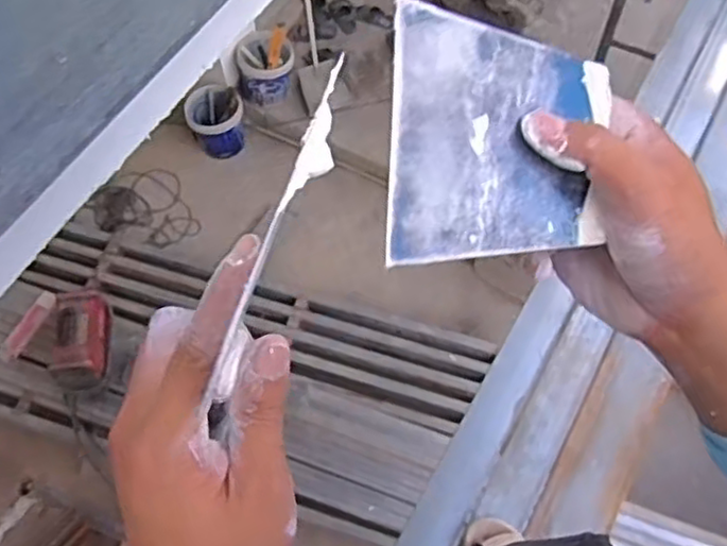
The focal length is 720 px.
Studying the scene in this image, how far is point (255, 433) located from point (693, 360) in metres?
0.204

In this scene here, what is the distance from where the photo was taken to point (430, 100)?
0.295 m

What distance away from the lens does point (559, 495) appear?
1520 millimetres

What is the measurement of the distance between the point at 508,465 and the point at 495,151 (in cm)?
135.2

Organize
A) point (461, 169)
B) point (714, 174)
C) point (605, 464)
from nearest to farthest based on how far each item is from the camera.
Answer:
point (461, 169) < point (605, 464) < point (714, 174)

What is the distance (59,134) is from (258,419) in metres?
0.139

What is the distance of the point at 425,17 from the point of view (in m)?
0.299

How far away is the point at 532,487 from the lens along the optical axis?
1.521 metres

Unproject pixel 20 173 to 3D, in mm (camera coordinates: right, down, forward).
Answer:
(-134, -39, 283)

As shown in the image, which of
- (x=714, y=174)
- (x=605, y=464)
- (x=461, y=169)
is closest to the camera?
(x=461, y=169)

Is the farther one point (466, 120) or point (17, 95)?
point (466, 120)

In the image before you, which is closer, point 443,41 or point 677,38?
point 443,41

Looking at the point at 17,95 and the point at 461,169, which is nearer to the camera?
the point at 17,95

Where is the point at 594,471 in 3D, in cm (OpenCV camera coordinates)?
(49.2, 42.0, 153.9)

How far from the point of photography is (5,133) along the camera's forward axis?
0.268m

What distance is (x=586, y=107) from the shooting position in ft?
1.024

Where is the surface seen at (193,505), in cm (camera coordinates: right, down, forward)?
(-6.3, 8.6, 27.4)

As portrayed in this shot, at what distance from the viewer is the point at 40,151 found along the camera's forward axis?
287mm

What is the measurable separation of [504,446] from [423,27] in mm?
1388

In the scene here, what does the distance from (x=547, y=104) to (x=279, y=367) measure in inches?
6.24

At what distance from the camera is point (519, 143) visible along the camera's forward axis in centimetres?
30.2

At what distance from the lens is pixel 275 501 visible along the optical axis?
0.281 meters

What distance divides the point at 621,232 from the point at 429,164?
84 millimetres
